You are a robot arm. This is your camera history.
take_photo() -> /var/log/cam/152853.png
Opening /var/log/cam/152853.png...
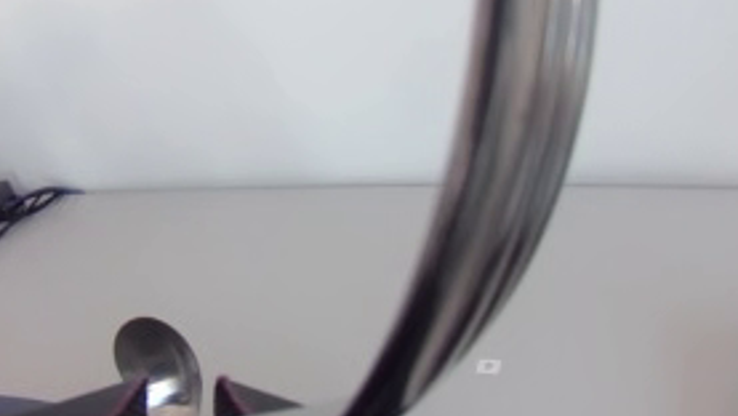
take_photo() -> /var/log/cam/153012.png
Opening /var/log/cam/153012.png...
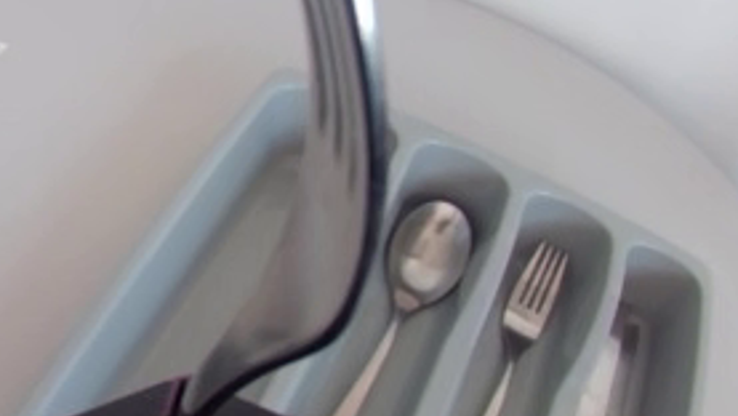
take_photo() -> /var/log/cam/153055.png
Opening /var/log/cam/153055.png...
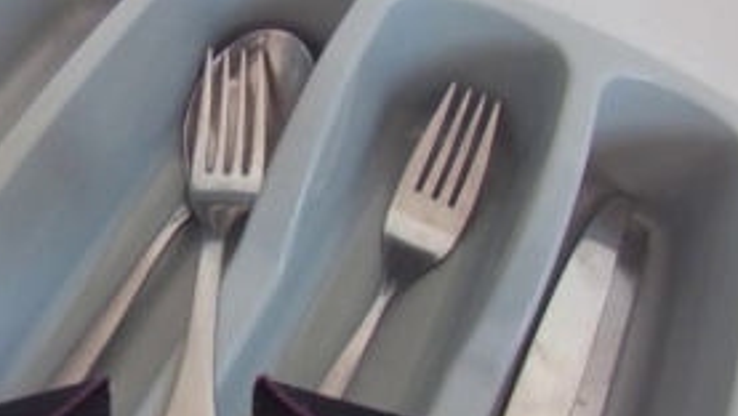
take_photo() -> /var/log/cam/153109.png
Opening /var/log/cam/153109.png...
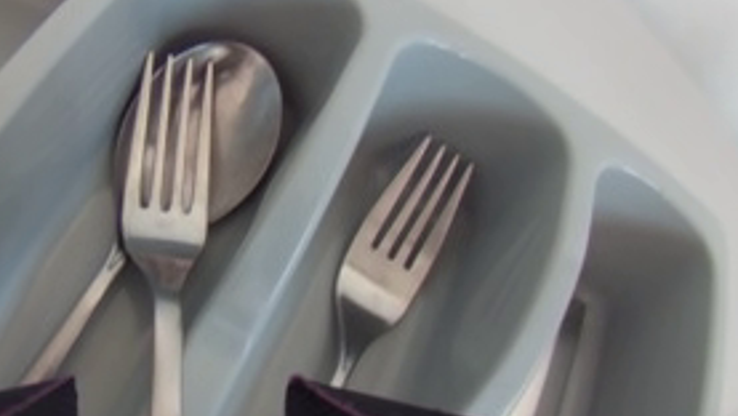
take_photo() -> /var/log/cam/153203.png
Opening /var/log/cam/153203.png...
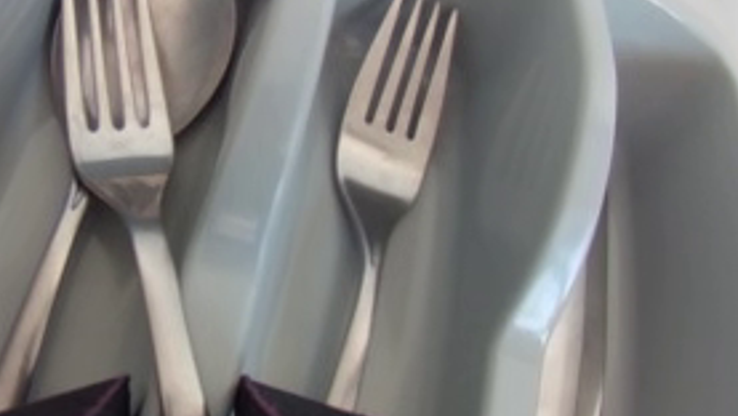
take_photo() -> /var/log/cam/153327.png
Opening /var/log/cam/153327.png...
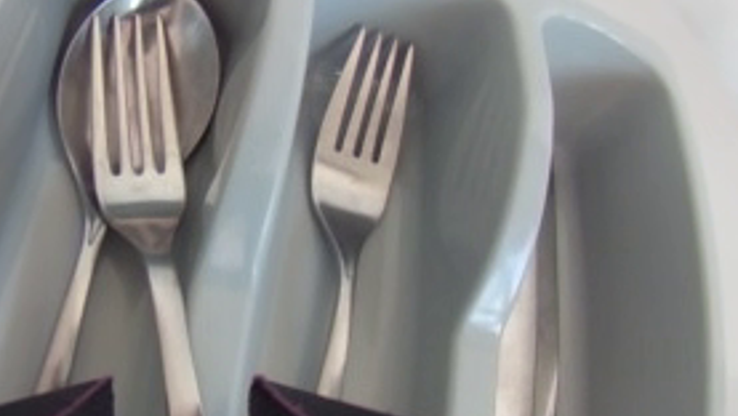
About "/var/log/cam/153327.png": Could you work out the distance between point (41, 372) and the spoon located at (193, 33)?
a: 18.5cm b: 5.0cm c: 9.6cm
c: 9.6cm
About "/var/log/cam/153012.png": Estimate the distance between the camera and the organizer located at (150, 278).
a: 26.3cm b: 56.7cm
a: 26.3cm
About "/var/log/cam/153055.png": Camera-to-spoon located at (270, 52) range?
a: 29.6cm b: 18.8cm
b: 18.8cm
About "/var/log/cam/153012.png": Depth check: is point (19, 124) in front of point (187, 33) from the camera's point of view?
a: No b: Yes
b: Yes
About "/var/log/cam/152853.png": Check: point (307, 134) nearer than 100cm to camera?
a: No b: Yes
b: Yes
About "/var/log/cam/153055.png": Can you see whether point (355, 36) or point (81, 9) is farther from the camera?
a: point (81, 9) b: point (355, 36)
a: point (81, 9)
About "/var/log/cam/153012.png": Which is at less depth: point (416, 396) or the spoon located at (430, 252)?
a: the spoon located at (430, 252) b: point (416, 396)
b: point (416, 396)
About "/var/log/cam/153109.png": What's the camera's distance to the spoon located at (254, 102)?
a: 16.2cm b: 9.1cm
a: 16.2cm
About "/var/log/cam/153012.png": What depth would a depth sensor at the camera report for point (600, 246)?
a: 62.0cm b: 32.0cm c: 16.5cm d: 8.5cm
b: 32.0cm
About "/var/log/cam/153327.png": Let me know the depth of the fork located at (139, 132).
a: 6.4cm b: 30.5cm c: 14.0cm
c: 14.0cm
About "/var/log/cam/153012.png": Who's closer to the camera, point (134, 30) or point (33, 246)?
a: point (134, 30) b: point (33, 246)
b: point (33, 246)
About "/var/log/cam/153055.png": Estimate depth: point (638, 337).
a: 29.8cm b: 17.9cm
b: 17.9cm
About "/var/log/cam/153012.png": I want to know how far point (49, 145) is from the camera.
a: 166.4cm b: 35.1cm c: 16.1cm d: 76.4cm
b: 35.1cm
